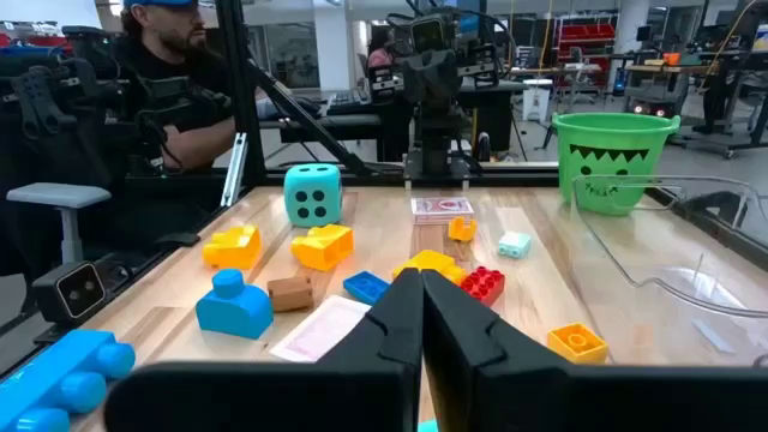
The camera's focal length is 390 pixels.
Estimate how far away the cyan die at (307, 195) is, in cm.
57.8
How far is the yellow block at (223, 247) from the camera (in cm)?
46.7
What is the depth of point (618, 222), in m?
0.573
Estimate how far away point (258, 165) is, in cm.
78.2
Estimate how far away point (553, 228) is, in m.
0.559
